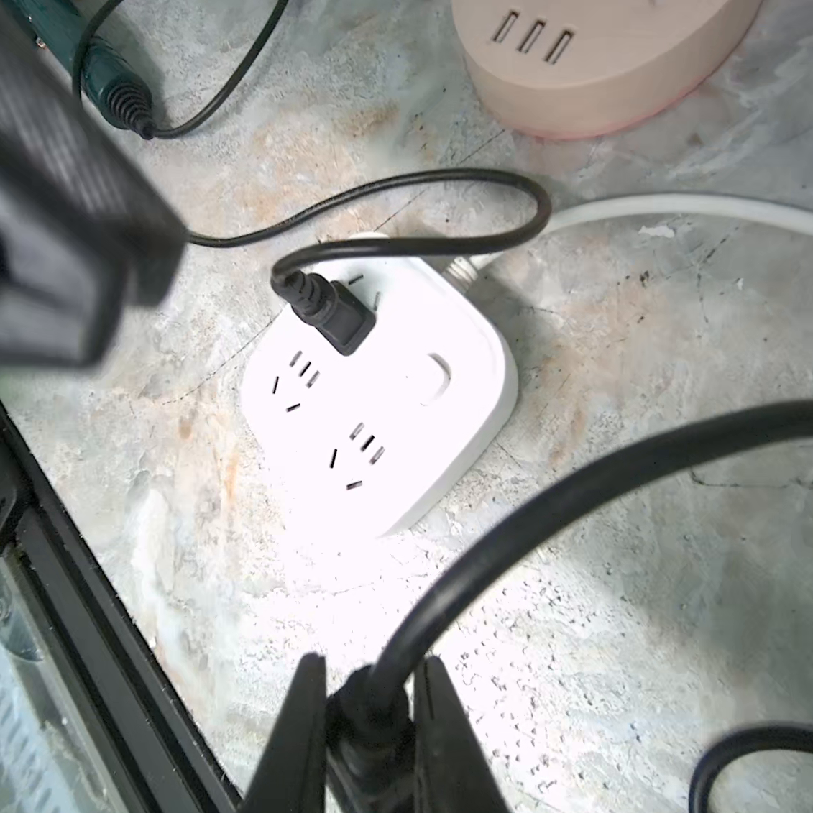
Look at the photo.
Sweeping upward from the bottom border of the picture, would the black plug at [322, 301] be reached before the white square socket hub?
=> no
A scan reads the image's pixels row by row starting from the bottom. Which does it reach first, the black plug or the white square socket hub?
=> the white square socket hub
